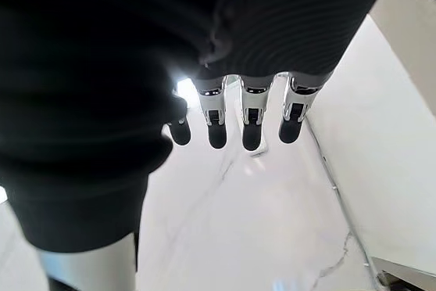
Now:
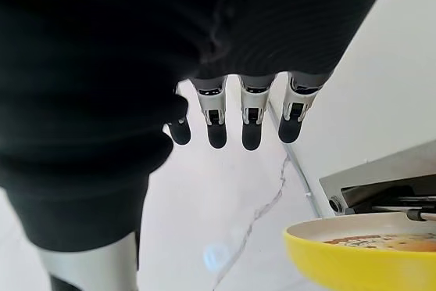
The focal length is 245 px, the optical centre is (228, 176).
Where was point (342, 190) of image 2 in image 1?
[383, 271]
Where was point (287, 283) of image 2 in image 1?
out of view
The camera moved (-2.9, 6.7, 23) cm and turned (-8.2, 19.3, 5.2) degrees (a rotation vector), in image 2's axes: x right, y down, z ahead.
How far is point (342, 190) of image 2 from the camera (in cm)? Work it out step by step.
Match in image 1: (383, 271)
Lens distortion: small
With the camera's turn undone = (383, 271) rotated by (8.2, -19.3, -5.2) degrees = (286, 214)
Parallax in x = 286 − 342 = -56 px
Pixels from centre = 286 − 228 = 58 px
Depth = (focal length × move right − pixels from centre × move ahead) / parallax = (245 × (-2.9) − 58 × 23) / (-56) = (-710.5 − 1334) / (-56) = -2044.5 / (-56) = 36.5 cm
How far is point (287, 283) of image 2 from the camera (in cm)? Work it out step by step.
Match in image 1: out of view, so can't triangulate
Estimated depth ≈ 50.6 cm
